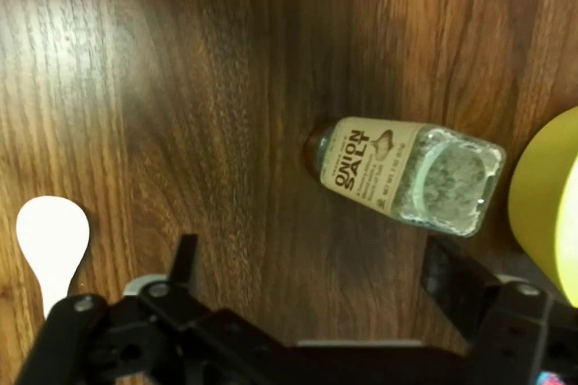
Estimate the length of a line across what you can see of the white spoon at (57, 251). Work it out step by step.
Actual span ≈ 3.6 cm
Opposite edges: (27, 262), (88, 241)
Span in the image = √((88 − 27)² + (262 − 241)²) = 65 px
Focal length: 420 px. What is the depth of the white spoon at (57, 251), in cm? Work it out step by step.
Depth = focal length × actual span ÷ span in the image = 420 × 3.6 ÷ 65 = 23.3 cm
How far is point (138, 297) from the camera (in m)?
0.11
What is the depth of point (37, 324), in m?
0.25
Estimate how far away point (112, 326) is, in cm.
10.9
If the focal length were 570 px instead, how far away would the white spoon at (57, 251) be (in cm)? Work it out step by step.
Depth = focal length × actual span ÷ span in the image = 570 × 3.6 ÷ 65 = 31.6 cm
